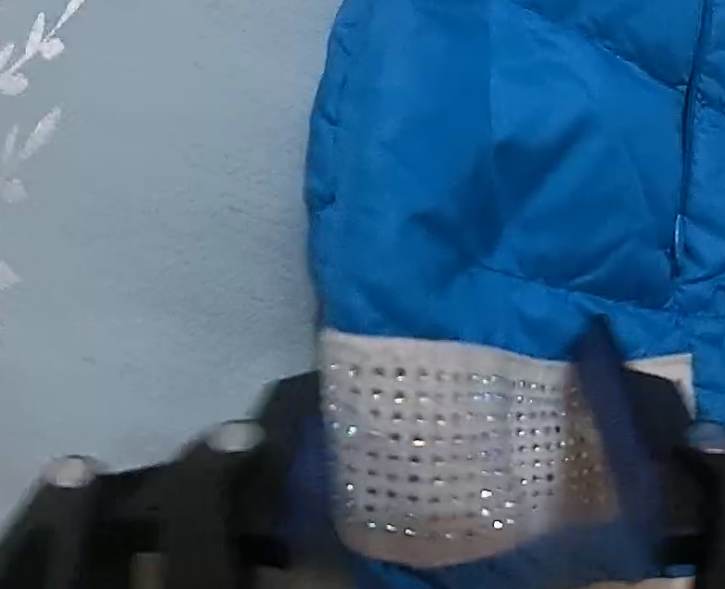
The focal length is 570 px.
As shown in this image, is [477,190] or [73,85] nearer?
[477,190]

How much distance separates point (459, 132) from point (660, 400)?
60 millimetres

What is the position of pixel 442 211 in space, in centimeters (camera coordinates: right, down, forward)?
(1.4, -1.4, 9.6)

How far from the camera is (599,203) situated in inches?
4.59

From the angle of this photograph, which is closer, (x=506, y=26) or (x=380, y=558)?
(x=380, y=558)

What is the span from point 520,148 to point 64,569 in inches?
4.31

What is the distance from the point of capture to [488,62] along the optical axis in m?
0.107

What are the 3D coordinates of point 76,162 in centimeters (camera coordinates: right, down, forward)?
(-7.2, -2.8, 12.5)

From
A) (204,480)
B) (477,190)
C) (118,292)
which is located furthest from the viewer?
(118,292)

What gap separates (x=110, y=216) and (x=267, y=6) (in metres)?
0.063

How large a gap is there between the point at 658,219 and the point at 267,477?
0.339 ft

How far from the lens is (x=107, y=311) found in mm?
124

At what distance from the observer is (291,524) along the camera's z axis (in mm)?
77

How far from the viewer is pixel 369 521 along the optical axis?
0.282 feet

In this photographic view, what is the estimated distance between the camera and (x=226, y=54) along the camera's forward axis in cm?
12.5

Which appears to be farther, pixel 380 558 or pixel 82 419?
pixel 82 419

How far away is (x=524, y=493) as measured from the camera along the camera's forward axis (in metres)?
0.096

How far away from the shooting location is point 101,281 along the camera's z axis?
0.407 ft

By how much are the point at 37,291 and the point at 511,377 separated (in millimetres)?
109

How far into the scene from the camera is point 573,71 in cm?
11.5

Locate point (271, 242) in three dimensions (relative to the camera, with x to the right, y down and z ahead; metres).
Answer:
(-0.020, -0.011, 0.126)

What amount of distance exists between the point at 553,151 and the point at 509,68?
0.067 ft

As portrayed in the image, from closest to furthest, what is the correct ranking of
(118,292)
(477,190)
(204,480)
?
(204,480) → (477,190) → (118,292)
